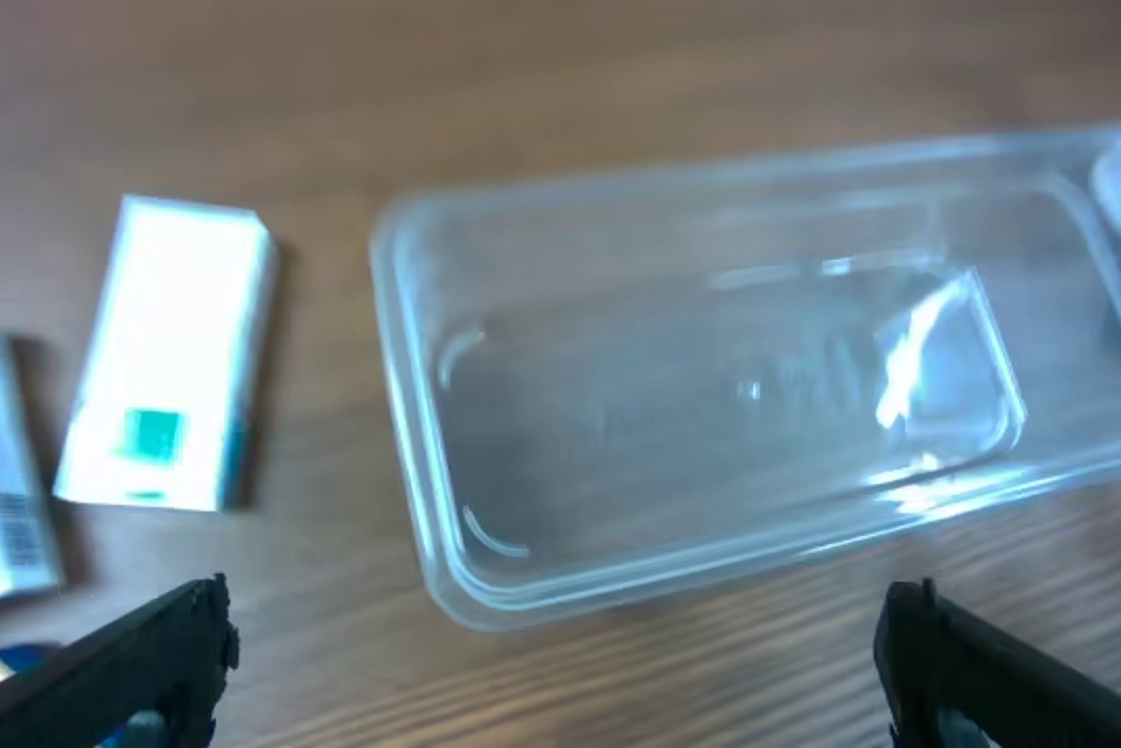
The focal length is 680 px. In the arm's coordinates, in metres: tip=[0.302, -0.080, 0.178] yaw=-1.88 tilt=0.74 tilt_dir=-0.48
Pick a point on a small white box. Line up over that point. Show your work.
Small white box: at (162, 412)
Where the gripper would land: (482, 581)
Offset right in the image ≈ -0.123 m
Offset up in the image ≈ 0.060 m
Image right, in the arm's axes = (cos(yaw), sin(yaw)) = (cos(-1.88), sin(-1.88)) = (-0.304, -0.953)
Image up, in the arm's axes = (-sin(yaw), cos(yaw)) = (0.953, -0.304)
Move = offset right × image right + offset up × image up = -0.123 × (-0.304, -0.953) + 0.060 × (0.953, -0.304) = (0.095, 0.099) m
Goal = tip + move = (0.302, -0.080) + (0.095, 0.099) = (0.397, 0.019) m
Length of the move = √(0.095² + 0.099²) = 0.137 m
Lined up before moving (within 0.02 m)? 0.137 ≥ 0.02, so no
